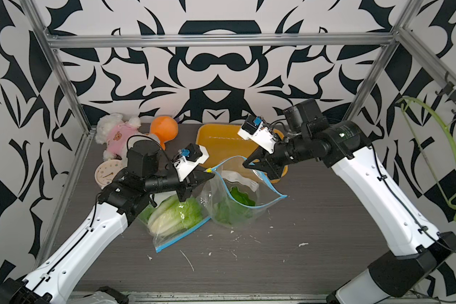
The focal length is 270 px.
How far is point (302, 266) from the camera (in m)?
0.851
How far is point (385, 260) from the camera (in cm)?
46.6
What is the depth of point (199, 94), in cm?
115.2
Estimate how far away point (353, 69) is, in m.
1.062
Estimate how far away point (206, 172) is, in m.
0.675
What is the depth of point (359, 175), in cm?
46.5
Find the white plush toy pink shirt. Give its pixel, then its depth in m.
(114, 131), 1.086 m
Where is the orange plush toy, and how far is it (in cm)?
(165, 127), 112.2 cm
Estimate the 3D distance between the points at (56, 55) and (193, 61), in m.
0.495
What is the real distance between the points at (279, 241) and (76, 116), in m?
0.960
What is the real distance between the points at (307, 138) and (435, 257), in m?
0.289
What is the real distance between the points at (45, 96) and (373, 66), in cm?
121.5
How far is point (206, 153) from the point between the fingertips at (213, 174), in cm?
10.7
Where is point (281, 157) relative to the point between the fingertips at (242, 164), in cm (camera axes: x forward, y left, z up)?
-9.7, -7.4, 2.0
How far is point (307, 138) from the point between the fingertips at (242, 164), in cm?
20.0
